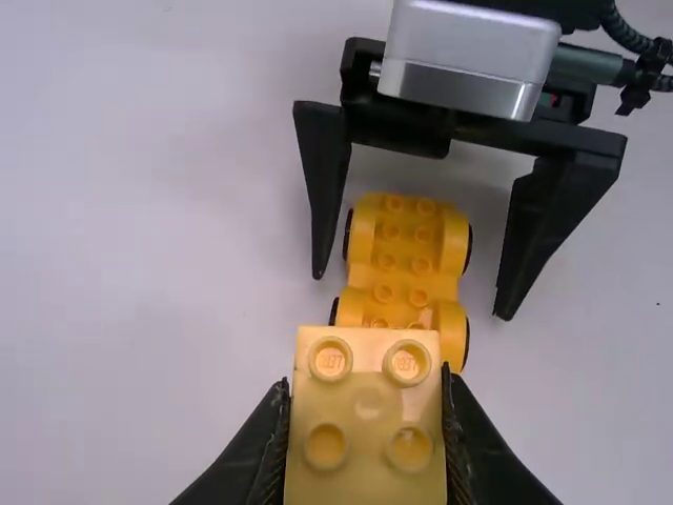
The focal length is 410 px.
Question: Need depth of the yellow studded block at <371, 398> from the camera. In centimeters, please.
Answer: 9

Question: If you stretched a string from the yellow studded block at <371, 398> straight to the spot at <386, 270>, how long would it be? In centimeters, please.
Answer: 11

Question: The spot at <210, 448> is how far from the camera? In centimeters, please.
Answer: 18

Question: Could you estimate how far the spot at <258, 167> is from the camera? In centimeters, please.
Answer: 24

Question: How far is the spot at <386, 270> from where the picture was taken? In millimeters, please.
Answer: 192

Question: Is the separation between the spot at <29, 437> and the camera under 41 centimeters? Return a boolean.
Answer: True

